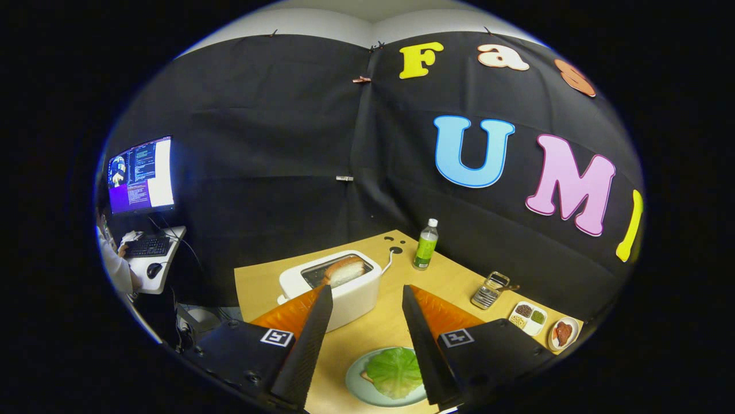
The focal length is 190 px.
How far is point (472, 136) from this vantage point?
591mm

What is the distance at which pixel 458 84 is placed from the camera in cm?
56.4

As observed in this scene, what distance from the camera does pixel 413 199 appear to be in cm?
86.3

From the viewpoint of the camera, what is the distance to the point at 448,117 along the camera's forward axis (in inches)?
25.32

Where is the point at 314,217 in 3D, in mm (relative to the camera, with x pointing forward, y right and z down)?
(1041, -331, 17)

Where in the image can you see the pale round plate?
(357, 386)

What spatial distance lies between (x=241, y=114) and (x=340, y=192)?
768mm

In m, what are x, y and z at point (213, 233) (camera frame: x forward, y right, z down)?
(0.674, -0.779, 0.109)

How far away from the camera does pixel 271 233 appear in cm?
89.1

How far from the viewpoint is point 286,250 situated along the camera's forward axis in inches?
38.19

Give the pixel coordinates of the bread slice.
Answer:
[344, 270]

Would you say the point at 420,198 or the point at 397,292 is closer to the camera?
the point at 397,292

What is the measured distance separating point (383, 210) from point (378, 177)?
0.691 feet

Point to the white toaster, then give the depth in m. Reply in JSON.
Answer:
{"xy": [354, 298], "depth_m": 0.332}

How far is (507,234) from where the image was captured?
1.774 feet

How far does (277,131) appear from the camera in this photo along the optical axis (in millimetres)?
751

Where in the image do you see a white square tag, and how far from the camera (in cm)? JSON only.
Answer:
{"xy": [277, 337], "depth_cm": 6.3}

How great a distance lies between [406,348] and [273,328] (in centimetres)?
37.7

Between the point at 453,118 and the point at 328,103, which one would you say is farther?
the point at 328,103

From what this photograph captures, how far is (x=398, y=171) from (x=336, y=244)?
65.4cm

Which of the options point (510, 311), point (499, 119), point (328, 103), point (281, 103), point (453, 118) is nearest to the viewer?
point (510, 311)
